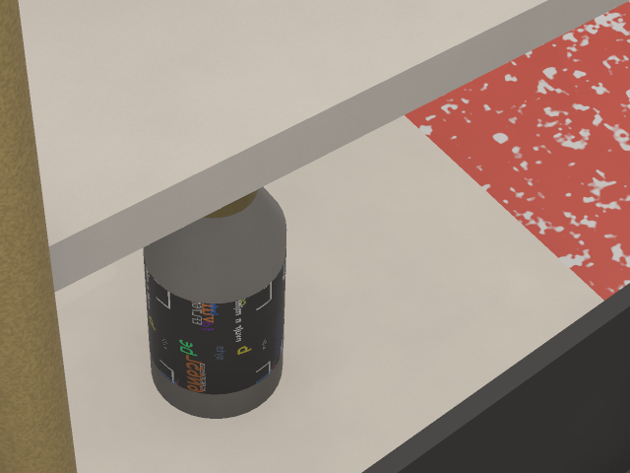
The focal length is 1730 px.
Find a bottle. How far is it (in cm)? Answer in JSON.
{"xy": [219, 308], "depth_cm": 58.6}
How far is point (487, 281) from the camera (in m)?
0.682
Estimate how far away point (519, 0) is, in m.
0.445
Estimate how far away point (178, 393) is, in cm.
62.8
